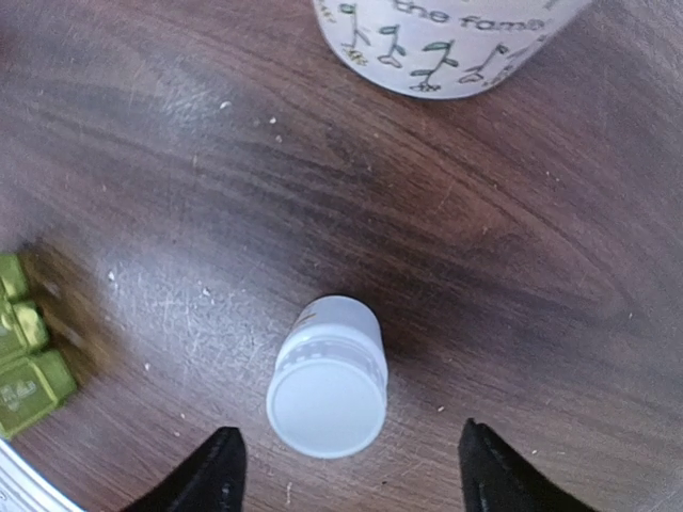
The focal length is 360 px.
The z-distance from the camera to the small white bottle at <327, 390> is 3.1 in.
distance from the point at <219, 178> to the small white bottle at <327, 390> is roughly 3.7 in
Seen from the camera, the point at <271, 46> lies at a depth of 5.0 in.
A string stretched from the point at <411, 228> to the point at <271, 46> would measure 3.6 in.
The z-distance from the camera to the point at <437, 221> is 5.2 in.
